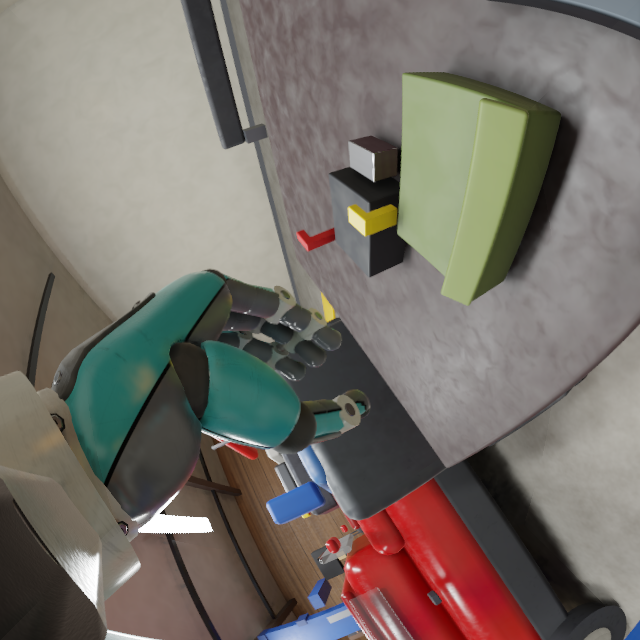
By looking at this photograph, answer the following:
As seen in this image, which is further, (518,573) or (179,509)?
(179,509)

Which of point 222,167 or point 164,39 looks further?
point 222,167

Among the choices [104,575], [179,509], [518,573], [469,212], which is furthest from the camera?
[179,509]

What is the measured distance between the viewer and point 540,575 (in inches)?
44.69

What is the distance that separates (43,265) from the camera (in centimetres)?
328.8

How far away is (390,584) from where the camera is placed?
146.8 cm

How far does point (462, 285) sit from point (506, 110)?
153mm

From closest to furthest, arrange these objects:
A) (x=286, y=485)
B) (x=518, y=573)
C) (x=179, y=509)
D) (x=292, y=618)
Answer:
(x=518, y=573) → (x=286, y=485) → (x=179, y=509) → (x=292, y=618)

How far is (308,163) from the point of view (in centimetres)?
58.8

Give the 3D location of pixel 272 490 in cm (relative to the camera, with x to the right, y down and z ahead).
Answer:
(-127.6, 457.9, 715.1)

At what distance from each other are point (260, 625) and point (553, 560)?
532.9cm

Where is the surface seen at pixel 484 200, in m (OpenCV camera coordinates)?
(0.113, -0.082, 0.174)

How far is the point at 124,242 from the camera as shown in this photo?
4395 mm

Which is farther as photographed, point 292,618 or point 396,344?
point 292,618

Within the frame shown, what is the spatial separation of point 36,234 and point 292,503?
5457 millimetres

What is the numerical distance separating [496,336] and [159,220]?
17.765 feet

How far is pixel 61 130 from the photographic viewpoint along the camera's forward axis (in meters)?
2.54

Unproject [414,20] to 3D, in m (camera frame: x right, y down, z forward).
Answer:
(0.090, -0.285, 0.175)

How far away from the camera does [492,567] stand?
1.28m

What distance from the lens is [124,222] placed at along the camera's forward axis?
415.6 centimetres

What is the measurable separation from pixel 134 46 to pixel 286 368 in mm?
4972

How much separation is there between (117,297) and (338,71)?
6196mm

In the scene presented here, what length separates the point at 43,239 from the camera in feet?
11.21
